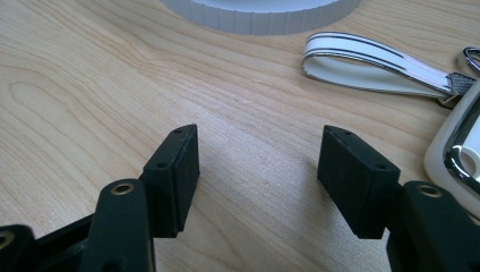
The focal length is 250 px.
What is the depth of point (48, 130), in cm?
11.8
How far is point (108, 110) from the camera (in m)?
0.124
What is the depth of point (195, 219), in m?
0.098
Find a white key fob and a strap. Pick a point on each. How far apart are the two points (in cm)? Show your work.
White key fob: at (452, 156), depth ≈ 9.2 cm
Strap: at (349, 60), depth ≈ 12.0 cm
Gap in the image plane ≈ 5.2 cm
Depth gap = 12.0 - 9.2 = 2.8 cm
Straight-line distance = √(gap in the image plane² + depth gap²) = √(5.2² + 2.8²) = 5.9 cm
